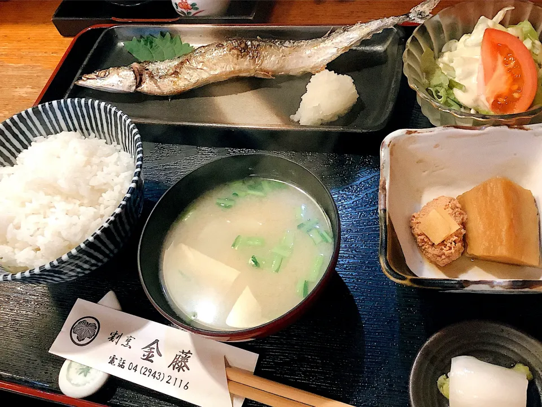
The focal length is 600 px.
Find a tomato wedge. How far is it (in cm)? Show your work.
Location: (507, 72)
Opposite edges: (496, 29), (516, 112)
Size in pixels = √((516 − 496)² + (112 − 29)²) = 85 px
Physical size ≈ 5.6 cm
Depth = focal length × physical size ÷ size in pixels = 600 × 5.6 ÷ 85 = 39.5 cm
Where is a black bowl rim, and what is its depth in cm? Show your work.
Location: (274, 322)
Opposite edges: (178, 325), (337, 208)
Size in pixels = √((337 − 178)² + (325 − 208)²) = 197 px
Physical size ≈ 10.2 cm
Depth = focal length × physical size ÷ size in pixels = 600 × 10.2 ÷ 197 = 31.1 cm
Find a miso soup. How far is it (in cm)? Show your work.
Location: (245, 255)
Opposite edges: (166, 295), (323, 212)
Size in pixels = √((323 − 166)² + (295 − 212)²) = 178 px
Physical size ≈ 10.6 cm
Depth = focal length × physical size ÷ size in pixels = 600 × 10.6 ÷ 178 = 35.7 cm
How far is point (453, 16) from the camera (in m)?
0.436
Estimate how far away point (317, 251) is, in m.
0.353
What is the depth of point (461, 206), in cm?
36.3
